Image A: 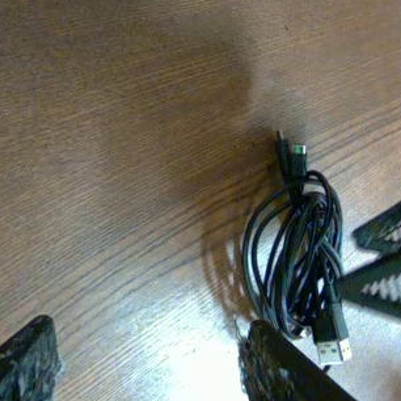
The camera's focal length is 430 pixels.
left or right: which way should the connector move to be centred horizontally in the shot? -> Left
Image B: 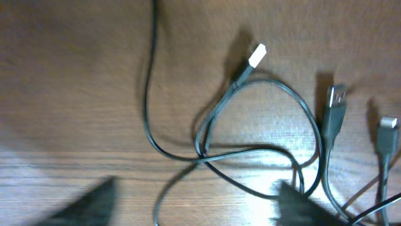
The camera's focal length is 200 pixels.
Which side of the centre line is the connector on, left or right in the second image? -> Right
